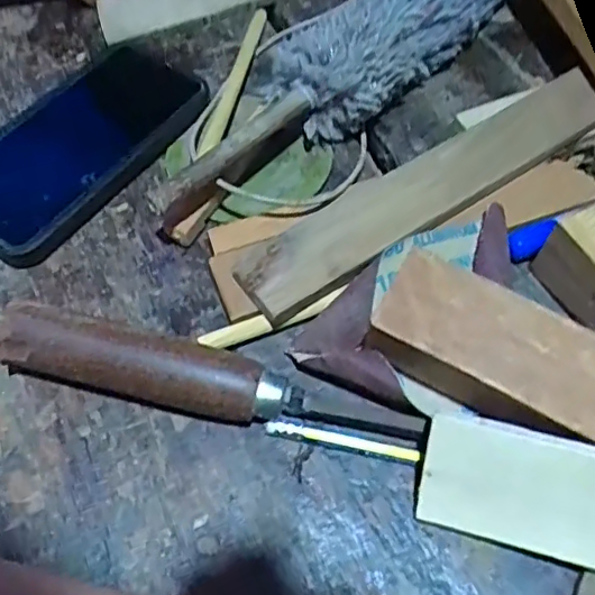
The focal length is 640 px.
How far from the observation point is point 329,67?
362 mm

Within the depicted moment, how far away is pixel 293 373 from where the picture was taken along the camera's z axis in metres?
0.32

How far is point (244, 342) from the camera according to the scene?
325mm

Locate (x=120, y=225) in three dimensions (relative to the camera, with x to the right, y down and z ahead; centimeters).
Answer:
(-10.1, -4.1, 36.4)

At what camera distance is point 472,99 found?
1.389ft

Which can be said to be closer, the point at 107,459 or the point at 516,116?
the point at 107,459

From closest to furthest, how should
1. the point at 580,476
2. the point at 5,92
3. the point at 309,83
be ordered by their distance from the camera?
the point at 580,476 → the point at 309,83 → the point at 5,92

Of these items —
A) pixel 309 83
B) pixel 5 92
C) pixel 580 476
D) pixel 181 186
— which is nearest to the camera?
pixel 580 476

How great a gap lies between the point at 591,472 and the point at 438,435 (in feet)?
0.20

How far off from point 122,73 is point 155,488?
26.3 cm

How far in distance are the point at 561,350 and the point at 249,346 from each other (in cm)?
14.8

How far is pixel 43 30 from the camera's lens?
434mm

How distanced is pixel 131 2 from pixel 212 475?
342 millimetres

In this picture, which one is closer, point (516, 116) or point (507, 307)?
point (507, 307)

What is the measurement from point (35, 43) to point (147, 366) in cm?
27.8

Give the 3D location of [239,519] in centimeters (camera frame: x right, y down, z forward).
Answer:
(-2.6, 9.9, 28.9)

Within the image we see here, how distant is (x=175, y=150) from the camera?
0.39m

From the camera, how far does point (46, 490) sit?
0.960 feet

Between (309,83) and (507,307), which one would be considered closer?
(507,307)

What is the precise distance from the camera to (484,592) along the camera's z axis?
27.8 centimetres

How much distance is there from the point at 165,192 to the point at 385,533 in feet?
0.63

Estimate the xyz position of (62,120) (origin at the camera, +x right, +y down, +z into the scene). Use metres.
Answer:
(-0.146, -0.110, 0.393)

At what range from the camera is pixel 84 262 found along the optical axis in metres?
0.35
